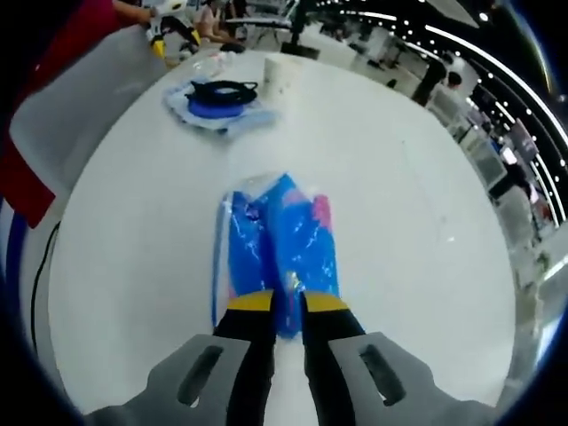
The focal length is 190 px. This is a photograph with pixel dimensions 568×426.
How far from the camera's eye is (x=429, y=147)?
0.415m

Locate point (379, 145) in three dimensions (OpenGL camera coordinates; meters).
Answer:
(0.176, 0.125, -0.318)

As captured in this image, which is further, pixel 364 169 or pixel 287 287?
pixel 364 169

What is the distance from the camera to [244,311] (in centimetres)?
8.4

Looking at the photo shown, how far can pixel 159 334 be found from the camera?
10.5 centimetres

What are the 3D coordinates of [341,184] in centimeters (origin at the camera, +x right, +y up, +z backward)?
(6.9, 3.3, -23.4)

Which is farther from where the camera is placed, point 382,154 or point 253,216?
point 382,154

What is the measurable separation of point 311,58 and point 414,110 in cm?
151.7

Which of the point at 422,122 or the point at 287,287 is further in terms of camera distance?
the point at 422,122

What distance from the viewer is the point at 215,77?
33.9 cm

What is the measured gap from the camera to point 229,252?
15.1 cm

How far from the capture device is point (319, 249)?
0.509ft

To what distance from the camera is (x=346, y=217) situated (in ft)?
0.684

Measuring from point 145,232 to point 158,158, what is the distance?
102 mm

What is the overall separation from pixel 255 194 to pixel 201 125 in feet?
0.428

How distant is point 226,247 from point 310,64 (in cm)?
69.8

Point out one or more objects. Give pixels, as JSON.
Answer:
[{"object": "cable coil", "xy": [222, 92]}]

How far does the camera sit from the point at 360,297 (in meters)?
0.163
